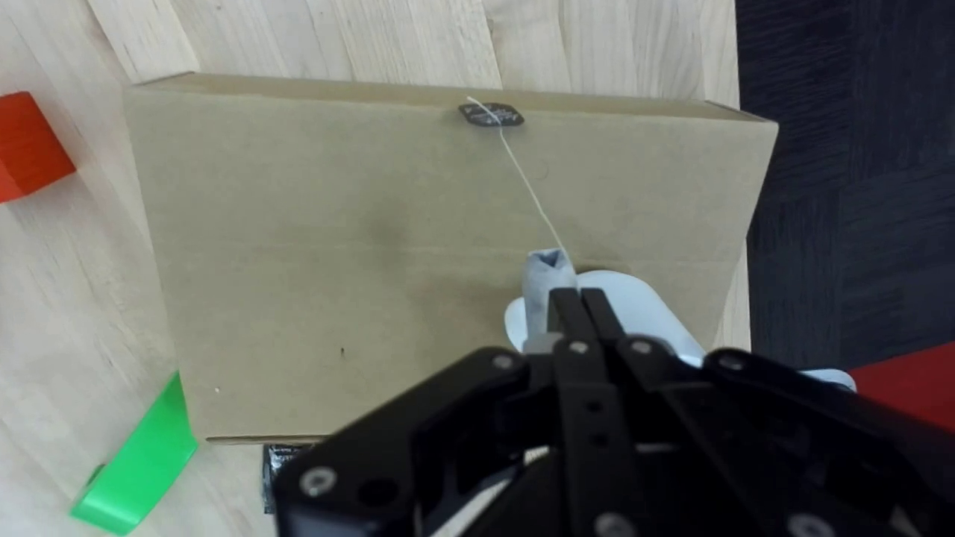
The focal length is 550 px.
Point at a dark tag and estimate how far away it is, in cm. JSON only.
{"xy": [479, 118], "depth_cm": 26.4}
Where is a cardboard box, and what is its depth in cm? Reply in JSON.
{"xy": [346, 226], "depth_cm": 28.2}
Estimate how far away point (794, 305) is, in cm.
154.5
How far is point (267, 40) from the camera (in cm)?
31.7
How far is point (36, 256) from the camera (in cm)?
35.7
